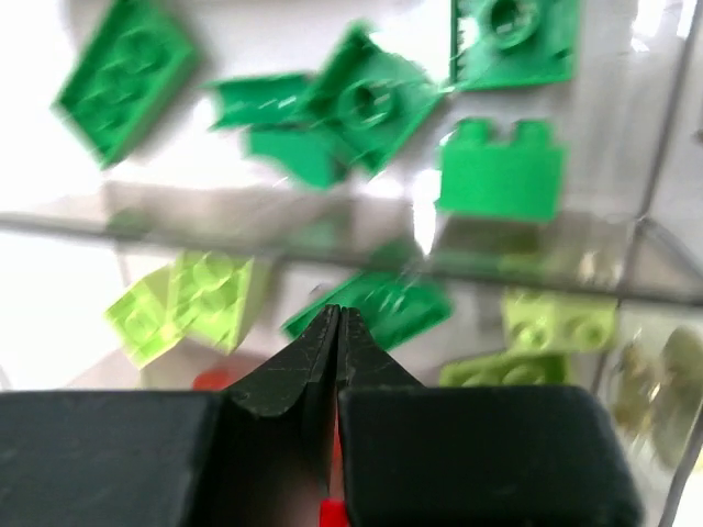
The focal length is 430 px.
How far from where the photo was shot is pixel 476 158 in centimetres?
10.9

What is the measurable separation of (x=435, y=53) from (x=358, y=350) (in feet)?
0.313

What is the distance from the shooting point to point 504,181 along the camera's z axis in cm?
11.0

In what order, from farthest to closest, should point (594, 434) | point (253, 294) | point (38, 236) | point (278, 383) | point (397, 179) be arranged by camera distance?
1. point (38, 236)
2. point (253, 294)
3. point (397, 179)
4. point (278, 383)
5. point (594, 434)

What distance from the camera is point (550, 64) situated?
0.108 m

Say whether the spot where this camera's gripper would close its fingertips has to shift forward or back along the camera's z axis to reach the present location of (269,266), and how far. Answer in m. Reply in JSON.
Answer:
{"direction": "forward", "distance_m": 0.030}

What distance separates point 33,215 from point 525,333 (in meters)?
0.240

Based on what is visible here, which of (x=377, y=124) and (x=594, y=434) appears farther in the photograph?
(x=377, y=124)

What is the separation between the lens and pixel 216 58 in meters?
0.157

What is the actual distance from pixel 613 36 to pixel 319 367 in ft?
0.389

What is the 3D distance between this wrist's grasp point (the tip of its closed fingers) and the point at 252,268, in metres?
0.040

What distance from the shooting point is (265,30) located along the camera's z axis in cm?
14.8

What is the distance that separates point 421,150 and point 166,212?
114 mm

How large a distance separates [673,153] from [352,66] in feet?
0.317

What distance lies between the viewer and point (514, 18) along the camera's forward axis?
4.34 inches

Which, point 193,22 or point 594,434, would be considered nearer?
point 594,434

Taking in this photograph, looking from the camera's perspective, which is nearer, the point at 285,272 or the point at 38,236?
the point at 285,272

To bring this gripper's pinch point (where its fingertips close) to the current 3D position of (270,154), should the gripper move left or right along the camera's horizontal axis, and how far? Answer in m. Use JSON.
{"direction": "left", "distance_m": 0.023}

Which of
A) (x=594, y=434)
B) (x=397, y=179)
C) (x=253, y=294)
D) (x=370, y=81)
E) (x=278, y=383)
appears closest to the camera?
(x=594, y=434)

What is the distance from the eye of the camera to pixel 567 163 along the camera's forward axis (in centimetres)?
13.1

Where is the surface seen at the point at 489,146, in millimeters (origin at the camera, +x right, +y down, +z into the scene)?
(34, -31, 108)

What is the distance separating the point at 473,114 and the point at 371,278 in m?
0.065

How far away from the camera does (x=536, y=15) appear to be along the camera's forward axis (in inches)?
4.20

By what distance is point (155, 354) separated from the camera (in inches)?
7.39

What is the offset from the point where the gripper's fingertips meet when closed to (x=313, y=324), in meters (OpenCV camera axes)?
(-0.006, 0.000, -0.024)

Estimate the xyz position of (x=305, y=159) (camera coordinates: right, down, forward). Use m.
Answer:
(-0.016, -0.036, 0.141)

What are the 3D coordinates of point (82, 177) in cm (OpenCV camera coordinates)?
(-12.7, -4.3, 19.8)
